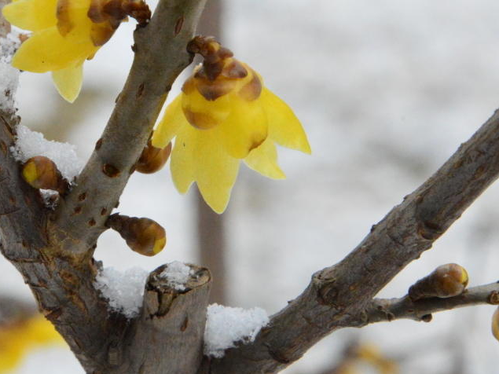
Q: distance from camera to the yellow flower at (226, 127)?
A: 4.6in
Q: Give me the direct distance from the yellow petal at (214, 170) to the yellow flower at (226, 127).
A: 0.4in
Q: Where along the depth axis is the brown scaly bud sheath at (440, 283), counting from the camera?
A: 4.7in
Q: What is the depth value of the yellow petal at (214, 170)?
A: 5.0in
